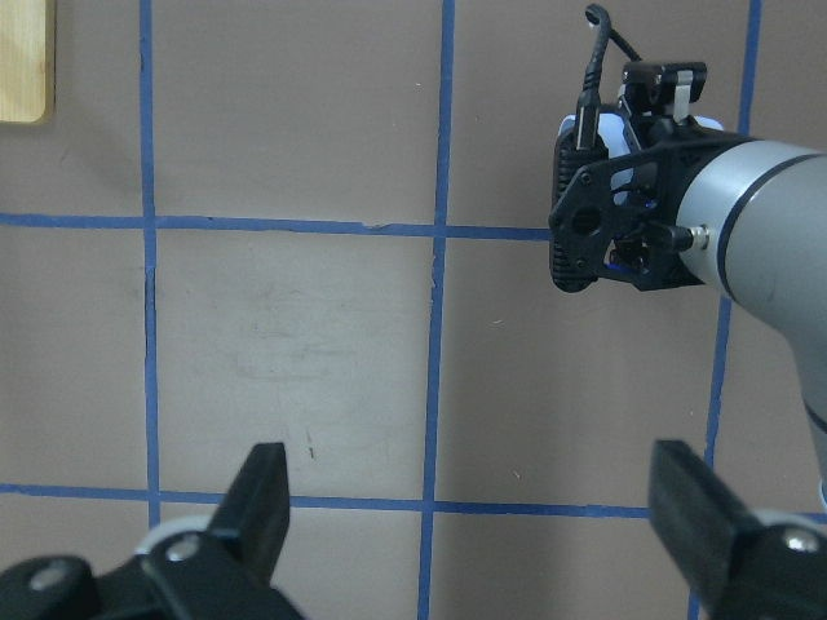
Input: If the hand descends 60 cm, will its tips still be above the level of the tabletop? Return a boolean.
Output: false
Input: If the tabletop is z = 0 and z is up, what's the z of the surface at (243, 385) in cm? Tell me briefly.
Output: Its height is 0.0 cm.
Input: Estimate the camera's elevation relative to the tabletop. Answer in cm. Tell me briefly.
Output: It's 49.9 cm up.
